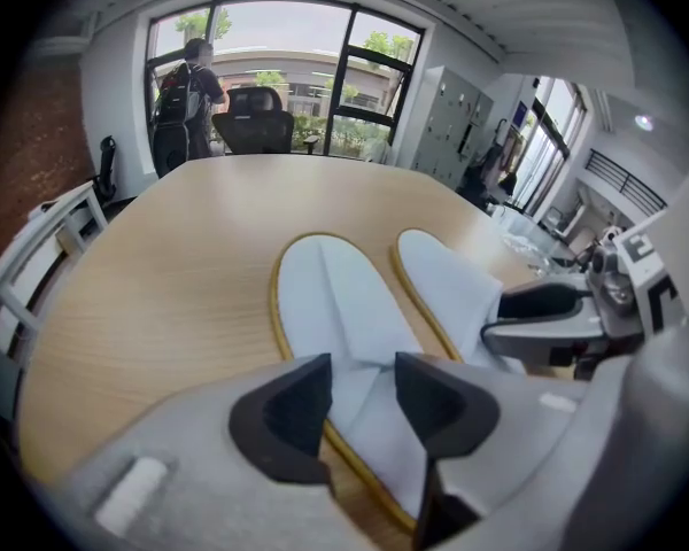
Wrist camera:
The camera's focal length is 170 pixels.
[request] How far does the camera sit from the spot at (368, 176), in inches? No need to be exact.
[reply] The spot at (368, 176) sits about 18 inches away.
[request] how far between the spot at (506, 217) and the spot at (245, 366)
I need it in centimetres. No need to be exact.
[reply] About 441 centimetres.
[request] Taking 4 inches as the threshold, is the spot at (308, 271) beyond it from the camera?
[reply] Yes
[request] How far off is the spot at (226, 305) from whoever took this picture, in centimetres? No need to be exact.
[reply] The depth is 13 centimetres.
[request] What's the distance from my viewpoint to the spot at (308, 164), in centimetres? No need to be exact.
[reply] I'd say 45 centimetres.
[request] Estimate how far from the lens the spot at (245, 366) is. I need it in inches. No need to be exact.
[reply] Close to 4 inches.
